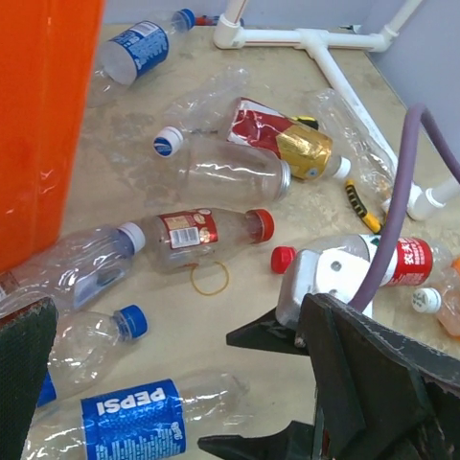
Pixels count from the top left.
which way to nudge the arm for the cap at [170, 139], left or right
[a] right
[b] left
b

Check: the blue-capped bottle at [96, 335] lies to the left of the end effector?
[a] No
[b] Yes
b

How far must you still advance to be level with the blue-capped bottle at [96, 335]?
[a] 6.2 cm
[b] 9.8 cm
b

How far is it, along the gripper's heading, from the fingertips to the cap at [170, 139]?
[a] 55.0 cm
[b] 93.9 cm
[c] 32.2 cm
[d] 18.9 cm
c

